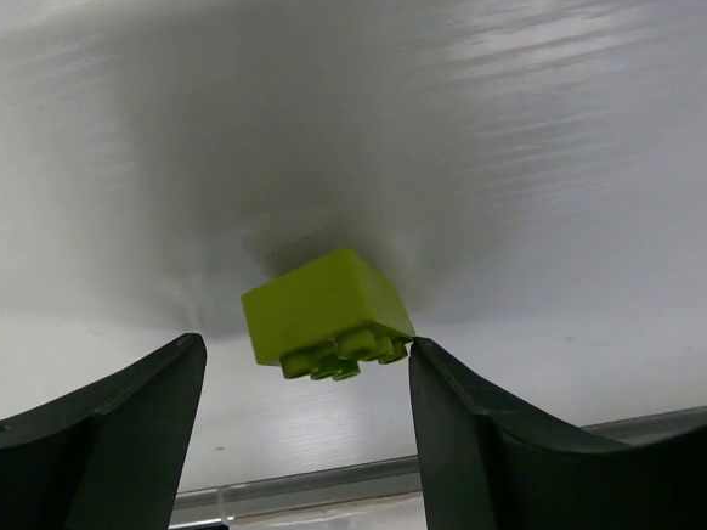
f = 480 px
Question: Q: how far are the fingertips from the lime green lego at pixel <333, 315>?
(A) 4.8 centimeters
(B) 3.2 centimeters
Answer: B

